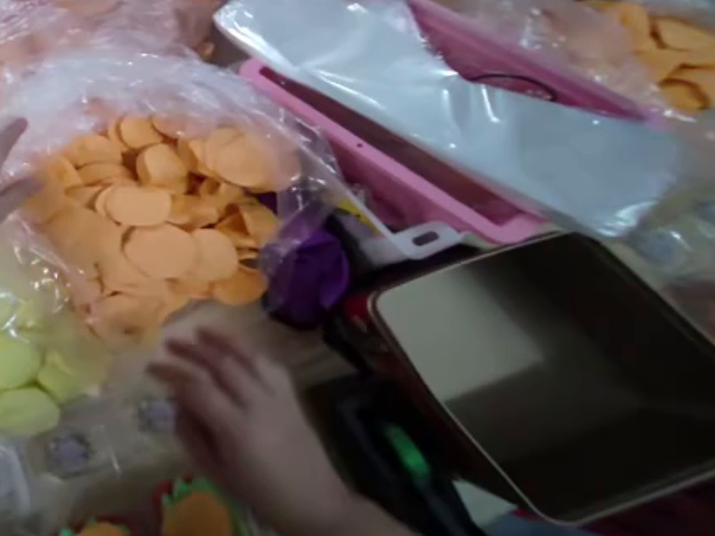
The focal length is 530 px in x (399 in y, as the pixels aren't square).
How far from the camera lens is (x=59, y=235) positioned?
410 millimetres

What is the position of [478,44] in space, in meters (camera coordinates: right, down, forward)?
(0.122, -0.277, 0.552)

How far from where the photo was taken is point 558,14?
2.275 feet

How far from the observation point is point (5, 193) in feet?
1.14

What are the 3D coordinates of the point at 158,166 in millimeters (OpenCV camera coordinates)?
(-156, -106, 450)

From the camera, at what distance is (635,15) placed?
0.70 metres

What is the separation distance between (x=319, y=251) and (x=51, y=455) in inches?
13.68

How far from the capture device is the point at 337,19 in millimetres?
491

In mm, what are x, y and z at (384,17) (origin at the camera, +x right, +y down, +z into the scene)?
(44, -308, 512)

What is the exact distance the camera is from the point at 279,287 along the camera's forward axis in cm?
55.9

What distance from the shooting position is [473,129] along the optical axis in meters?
0.51

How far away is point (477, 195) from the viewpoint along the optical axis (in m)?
0.51

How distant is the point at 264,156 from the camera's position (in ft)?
1.56
